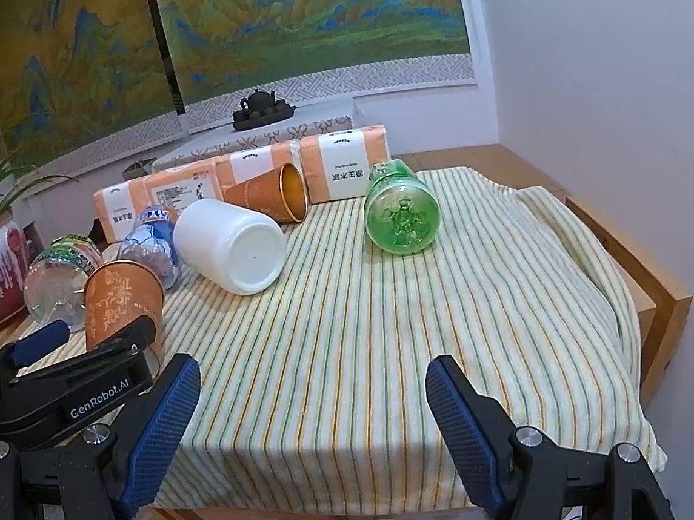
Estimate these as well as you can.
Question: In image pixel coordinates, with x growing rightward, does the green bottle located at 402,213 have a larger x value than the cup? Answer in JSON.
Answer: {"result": "yes"}

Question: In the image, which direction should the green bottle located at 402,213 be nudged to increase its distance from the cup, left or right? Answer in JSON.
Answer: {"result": "right"}

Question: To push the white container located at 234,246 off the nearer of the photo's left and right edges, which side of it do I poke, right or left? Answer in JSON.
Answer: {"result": "right"}

